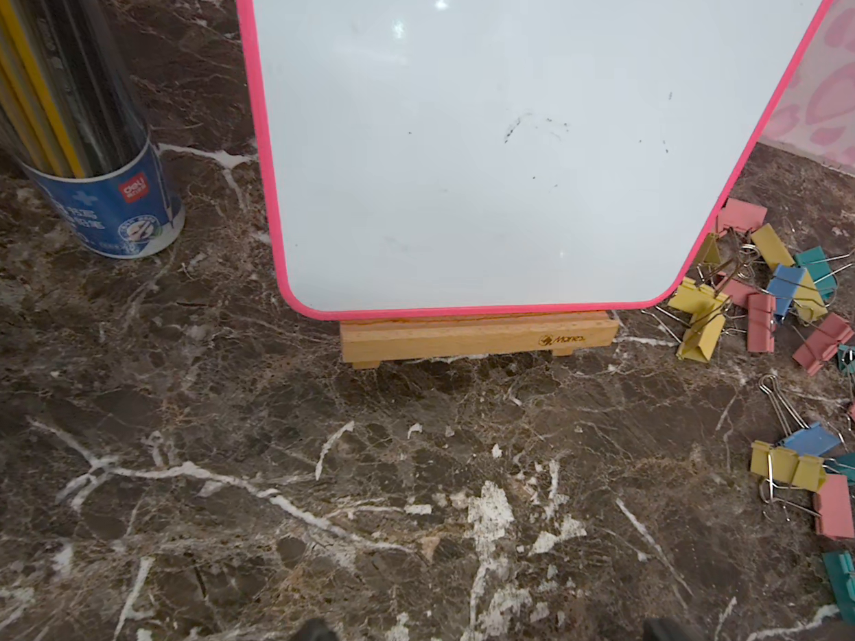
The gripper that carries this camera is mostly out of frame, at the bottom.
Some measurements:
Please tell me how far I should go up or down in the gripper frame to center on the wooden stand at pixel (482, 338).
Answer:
Down by 0.9 in.
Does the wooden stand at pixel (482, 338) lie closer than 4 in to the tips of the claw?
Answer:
No.
